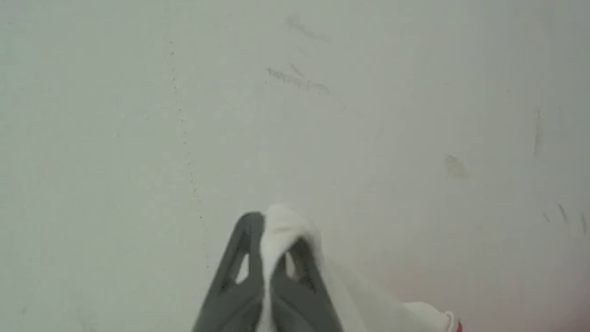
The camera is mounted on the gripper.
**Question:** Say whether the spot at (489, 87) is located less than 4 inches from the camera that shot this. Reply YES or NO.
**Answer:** NO

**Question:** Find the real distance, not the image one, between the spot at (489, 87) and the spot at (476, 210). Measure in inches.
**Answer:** 2.7

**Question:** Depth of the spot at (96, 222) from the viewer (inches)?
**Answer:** 7.9

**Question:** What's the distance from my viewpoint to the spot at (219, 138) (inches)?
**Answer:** 8.2

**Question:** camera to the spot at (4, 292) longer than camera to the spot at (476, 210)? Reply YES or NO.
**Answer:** NO

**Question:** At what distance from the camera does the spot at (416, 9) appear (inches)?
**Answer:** 9.1

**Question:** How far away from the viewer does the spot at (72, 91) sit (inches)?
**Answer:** 8.5

